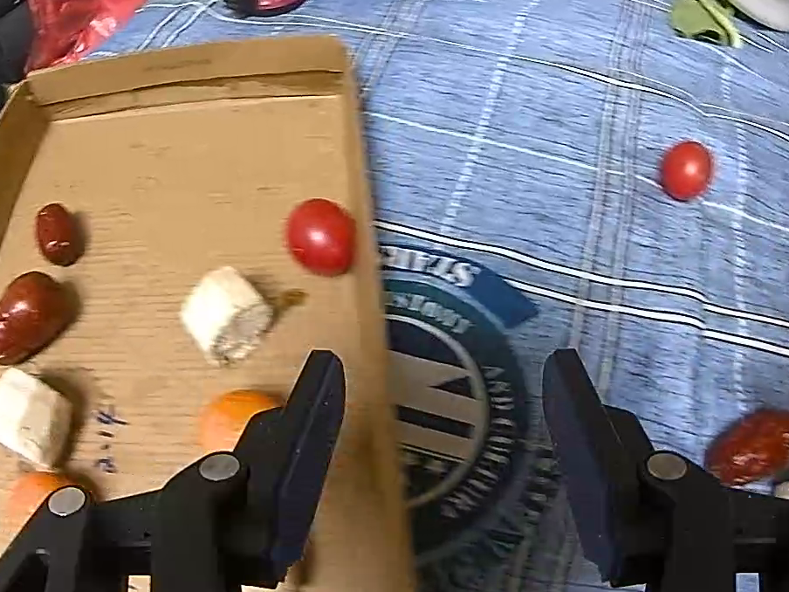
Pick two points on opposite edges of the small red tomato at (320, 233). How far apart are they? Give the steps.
Physical size: about 3.1 cm
Endpoints: (320, 198), (320, 273)
Size in pixels = 273 - 198 = 75 px
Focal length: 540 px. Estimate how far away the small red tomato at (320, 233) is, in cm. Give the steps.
Depth = focal length * physical size / size in pixels = 540 * 3.1 / 75 = 22.3 cm
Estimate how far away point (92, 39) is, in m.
0.600
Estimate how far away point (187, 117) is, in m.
0.280
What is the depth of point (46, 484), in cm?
13.4
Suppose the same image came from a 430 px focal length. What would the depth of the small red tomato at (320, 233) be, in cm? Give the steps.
Depth = focal length * physical size / size in pixels = 430 * 3.1 / 75 = 17.8 cm
